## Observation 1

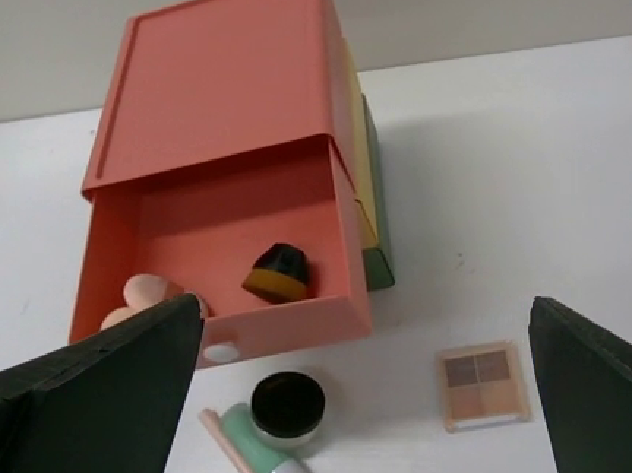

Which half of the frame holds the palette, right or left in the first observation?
right
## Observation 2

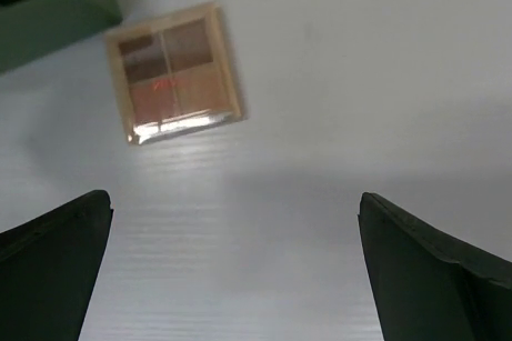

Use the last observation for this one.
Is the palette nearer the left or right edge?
left
